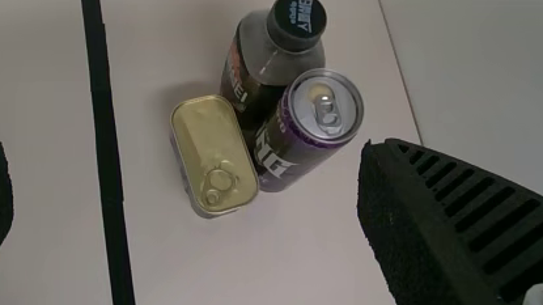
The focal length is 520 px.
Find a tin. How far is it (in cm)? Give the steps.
Location: (213, 152)
Edges: (193, 98), (231, 211)
Apparent size = √((231 − 193)² + (211 − 98)²) = 119 px
Actual size ≈ 10.2 cm
Distance from the camera = focal length × actual size ÷ apparent size = 520 × 10.2 ÷ 119 = 44.6 cm
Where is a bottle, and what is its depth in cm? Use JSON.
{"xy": [249, 72], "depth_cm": 39.0}
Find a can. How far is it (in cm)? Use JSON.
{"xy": [310, 128], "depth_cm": 34.5}
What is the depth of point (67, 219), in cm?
44.2
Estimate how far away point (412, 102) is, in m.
0.54
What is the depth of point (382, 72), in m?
0.55
